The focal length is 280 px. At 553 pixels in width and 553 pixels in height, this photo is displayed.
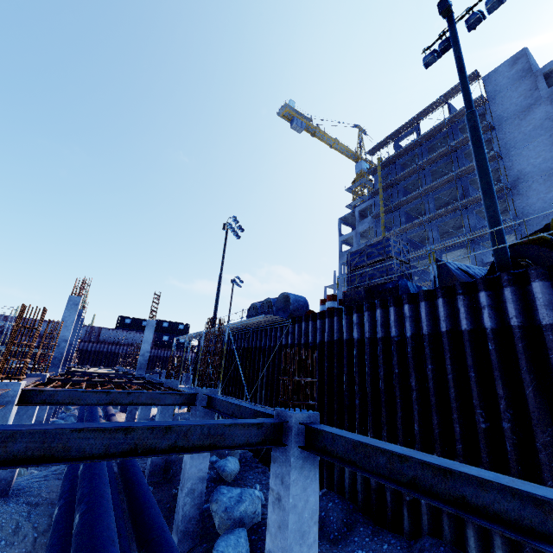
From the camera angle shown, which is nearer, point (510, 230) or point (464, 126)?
point (510, 230)

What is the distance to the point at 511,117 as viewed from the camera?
29.3m

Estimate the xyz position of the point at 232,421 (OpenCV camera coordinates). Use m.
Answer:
(-0.72, 2.33, 4.45)

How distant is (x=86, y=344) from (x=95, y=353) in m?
1.81

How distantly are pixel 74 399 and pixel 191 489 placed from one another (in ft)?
13.6

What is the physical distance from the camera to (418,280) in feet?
111

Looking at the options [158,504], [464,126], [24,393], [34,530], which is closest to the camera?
[24,393]

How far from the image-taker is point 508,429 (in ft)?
18.8

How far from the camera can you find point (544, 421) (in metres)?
5.36

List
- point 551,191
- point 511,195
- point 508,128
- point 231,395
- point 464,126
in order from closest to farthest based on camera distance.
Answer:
point 231,395 < point 551,191 < point 511,195 < point 508,128 < point 464,126

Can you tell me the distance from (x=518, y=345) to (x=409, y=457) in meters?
4.65

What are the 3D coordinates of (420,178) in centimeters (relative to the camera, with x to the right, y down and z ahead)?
(1993, -1359, 3831)

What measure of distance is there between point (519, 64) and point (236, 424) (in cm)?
4492

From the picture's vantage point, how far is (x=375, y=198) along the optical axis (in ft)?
142

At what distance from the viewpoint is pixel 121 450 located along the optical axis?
3.60 metres

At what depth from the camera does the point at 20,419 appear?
996cm

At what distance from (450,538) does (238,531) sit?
4.92 m

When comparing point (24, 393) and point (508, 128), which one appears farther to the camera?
point (508, 128)

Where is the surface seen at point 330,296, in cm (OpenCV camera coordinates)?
(240, 90, 1228)

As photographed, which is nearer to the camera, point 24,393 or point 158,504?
point 24,393

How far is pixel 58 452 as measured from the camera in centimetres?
327

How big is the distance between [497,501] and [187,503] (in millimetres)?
8274

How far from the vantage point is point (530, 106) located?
28125mm
